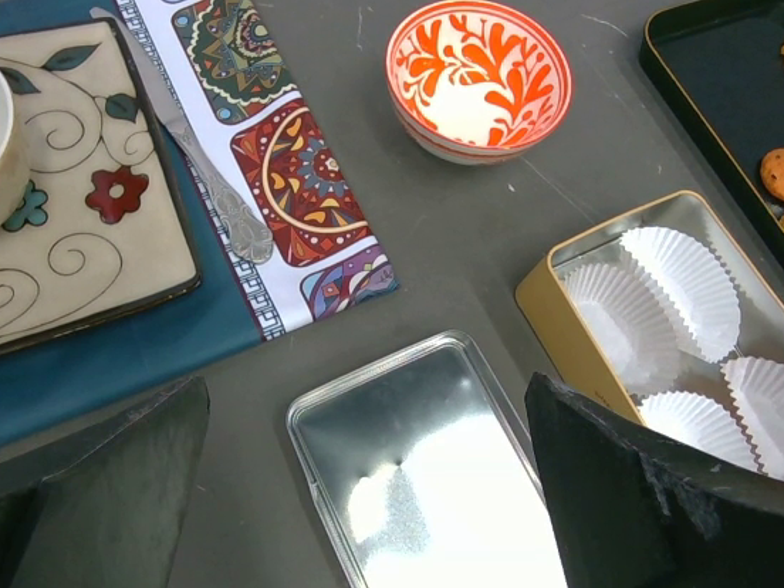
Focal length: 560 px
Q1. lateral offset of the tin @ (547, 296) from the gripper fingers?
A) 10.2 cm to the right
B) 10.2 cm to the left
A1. A

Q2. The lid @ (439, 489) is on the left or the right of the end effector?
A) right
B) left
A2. A

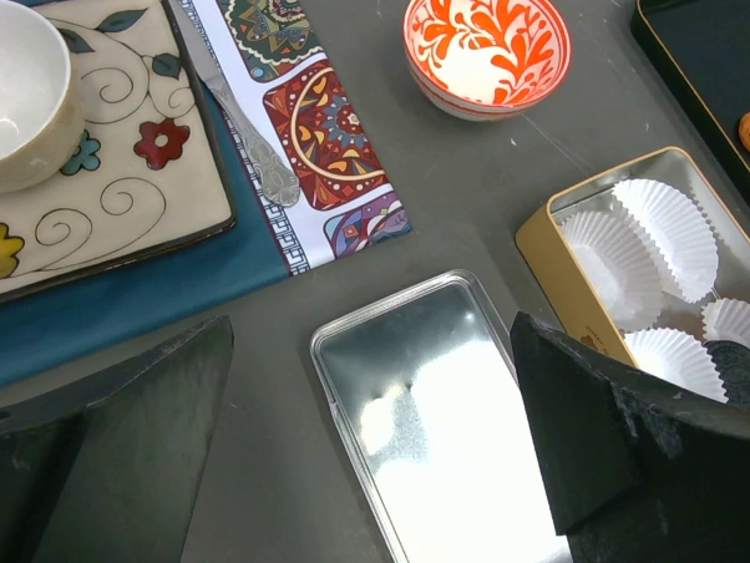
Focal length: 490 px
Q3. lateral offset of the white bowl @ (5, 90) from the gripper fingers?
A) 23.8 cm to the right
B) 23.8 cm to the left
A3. B

